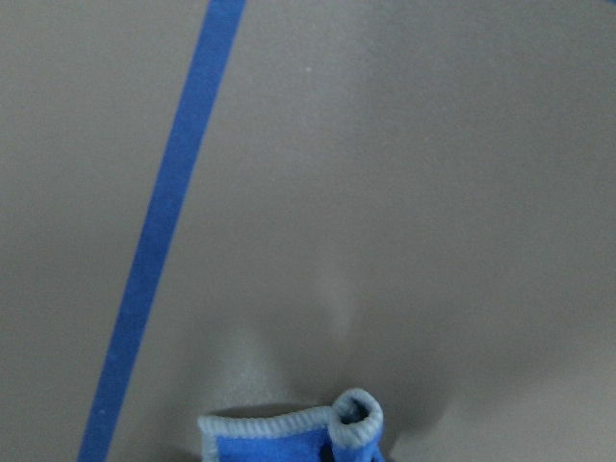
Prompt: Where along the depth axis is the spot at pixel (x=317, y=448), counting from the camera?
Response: 14.5 cm

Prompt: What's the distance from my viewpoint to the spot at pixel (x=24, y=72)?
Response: 13.5 cm

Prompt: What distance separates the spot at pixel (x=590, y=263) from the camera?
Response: 13.6 cm

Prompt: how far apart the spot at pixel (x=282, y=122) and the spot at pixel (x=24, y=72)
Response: 8.0 cm

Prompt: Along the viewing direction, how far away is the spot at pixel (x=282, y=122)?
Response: 13.3 cm

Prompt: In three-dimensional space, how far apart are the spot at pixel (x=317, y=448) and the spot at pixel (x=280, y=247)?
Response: 6.6 cm

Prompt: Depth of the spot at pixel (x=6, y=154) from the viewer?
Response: 14.0 cm

